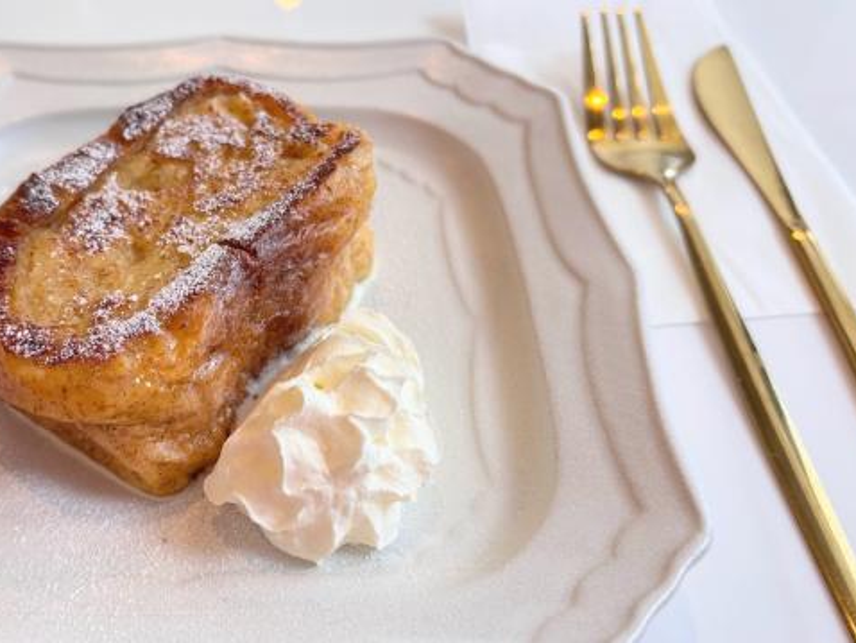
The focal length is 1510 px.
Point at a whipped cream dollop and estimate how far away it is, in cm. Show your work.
Location: (333, 443)
Edge pixels: (269, 540), (403, 335)
Apparent span = sqrt((403 - 269)**2 + (540 - 335)**2) = 245 px
Actual span ~ 5.4 cm
Distance = focal length * actual span / apparent span = 1510 * 5.4 / 245 = 33.3 cm
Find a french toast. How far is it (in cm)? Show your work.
Location: (169, 273)
Edge pixels: (18, 409), (330, 122)
Apparent span = sqrt((330 - 18)**2 + (409 - 122)**2) = 424 px
Actual span ~ 9.9 cm
Distance = focal length * actual span / apparent span = 1510 * 9.9 / 424 = 35.3 cm
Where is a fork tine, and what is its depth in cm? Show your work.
Location: (656, 85)
Edge pixels: (636, 9), (670, 138)
Apparent span = sqrt((670 - 636)**2 + (138 - 9)**2) = 133 px
Actual span ~ 3.8 cm
Distance = focal length * actual span / apparent span = 1510 * 3.8 / 133 = 43.1 cm
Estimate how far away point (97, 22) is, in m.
0.488
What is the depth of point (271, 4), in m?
0.490
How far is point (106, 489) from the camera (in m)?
0.346
